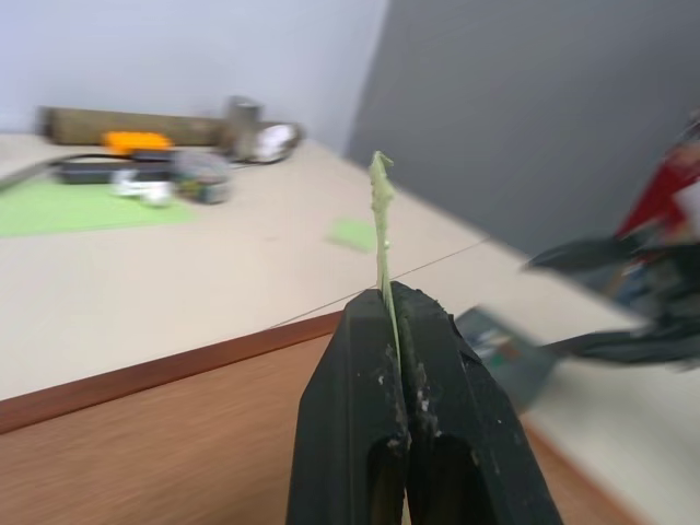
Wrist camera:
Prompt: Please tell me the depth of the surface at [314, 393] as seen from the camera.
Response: ~6.5 cm

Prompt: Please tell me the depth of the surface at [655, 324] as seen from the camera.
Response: ~26.8 cm

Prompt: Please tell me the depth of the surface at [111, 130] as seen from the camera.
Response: ~54.6 cm

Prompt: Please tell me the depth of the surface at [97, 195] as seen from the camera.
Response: ~43.4 cm

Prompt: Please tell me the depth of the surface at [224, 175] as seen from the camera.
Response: ~50.0 cm

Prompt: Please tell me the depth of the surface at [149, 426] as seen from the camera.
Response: ~20.6 cm

